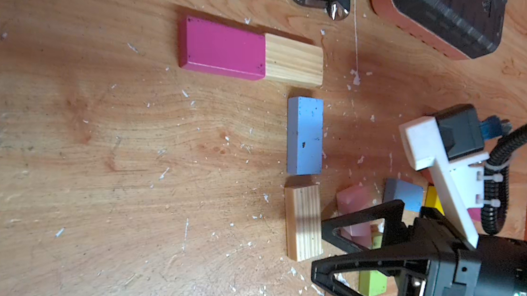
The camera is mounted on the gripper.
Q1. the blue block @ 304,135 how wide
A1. approx. 31 mm

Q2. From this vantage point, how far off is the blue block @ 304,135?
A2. approx. 262 mm

